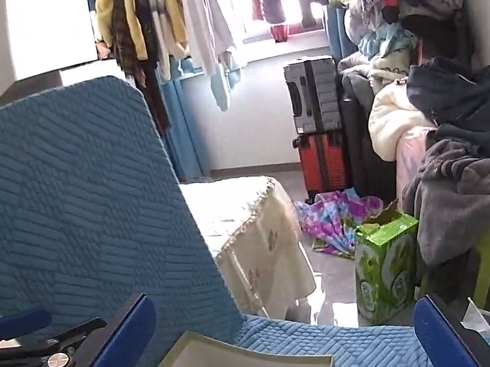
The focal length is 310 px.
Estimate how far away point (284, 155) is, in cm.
245.2
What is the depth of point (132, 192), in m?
0.40
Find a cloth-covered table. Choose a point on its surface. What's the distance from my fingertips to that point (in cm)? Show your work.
Where the fingertips would meet: at (283, 291), depth ≈ 12.9 cm
Cloth-covered table: at (264, 243), depth ≈ 80.5 cm
Ahead = object depth - fingertip depth = 80.5 - 12.9 = 67.6 cm
Right of the fingertips ≈ -4.4 cm
Down from the fingertips ≈ 6.0 cm
Total distance = √(ahead² + right² + down²) = √(67.6² + (-4.4)² + 6.0²) = 68.0 cm
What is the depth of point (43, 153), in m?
0.28
